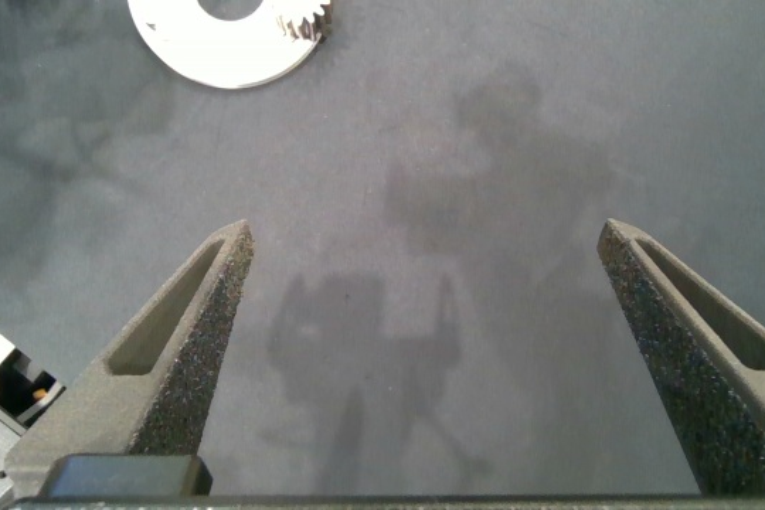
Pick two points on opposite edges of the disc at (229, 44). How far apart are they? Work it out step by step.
Actual size ≈ 11.5 cm
Endpoints: (146, 44), (318, 44)
Size in pixels = 318 - 146 = 172 px
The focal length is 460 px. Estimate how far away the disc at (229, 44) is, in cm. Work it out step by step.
Depth = focal length × actual size / size in pixels = 460 × 11.5 / 172 = 30.8 cm
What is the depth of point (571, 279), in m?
0.33
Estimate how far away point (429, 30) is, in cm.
32.9
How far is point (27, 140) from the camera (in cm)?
31.1
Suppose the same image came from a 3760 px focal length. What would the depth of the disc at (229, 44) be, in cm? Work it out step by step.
Depth = focal length × actual size / size in pixels = 3760 × 11.5 / 172 = 251.4 cm
